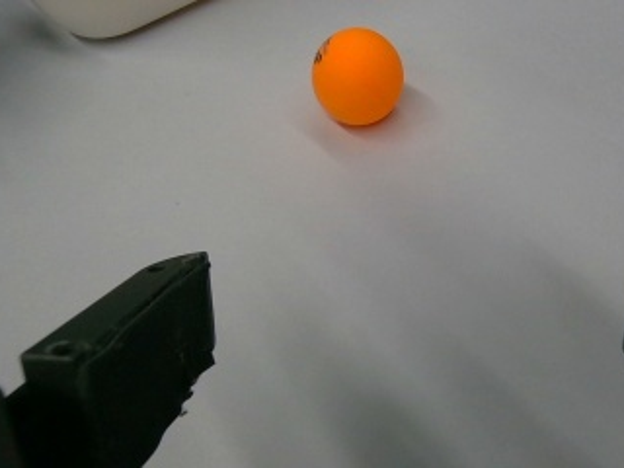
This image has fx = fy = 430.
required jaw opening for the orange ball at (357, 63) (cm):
4
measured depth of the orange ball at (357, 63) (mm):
170
